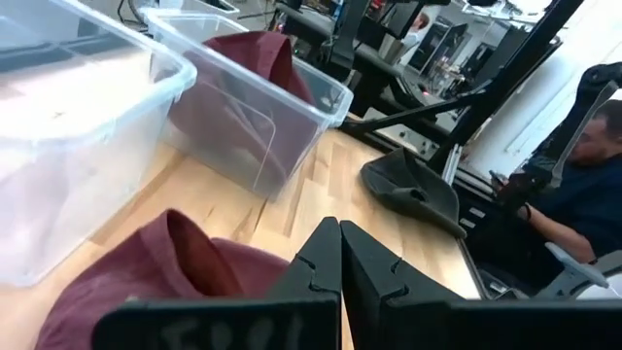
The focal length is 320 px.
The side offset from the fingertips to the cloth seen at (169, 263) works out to 0.134m left.
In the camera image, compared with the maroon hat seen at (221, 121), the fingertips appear lower.
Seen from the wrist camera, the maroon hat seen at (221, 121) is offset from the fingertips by 0.130m left.
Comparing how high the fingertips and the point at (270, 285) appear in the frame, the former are higher.
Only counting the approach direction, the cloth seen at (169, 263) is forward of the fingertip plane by 0.129m.
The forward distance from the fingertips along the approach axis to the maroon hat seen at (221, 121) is 0.307m.
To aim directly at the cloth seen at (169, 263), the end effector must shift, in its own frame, down.
